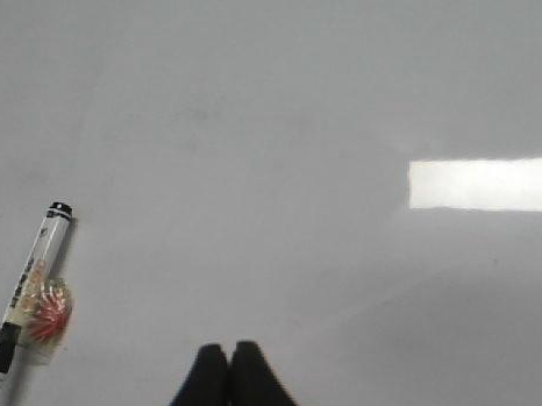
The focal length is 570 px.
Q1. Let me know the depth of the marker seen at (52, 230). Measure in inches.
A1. 14.6 in

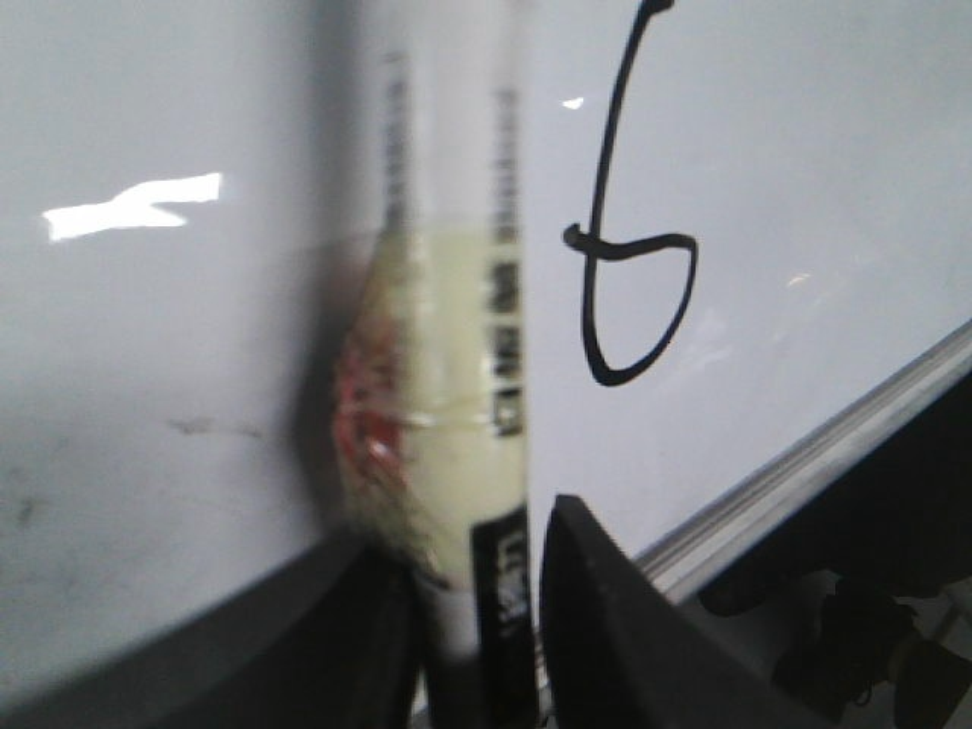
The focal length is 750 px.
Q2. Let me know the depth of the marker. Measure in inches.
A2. 3.5 in

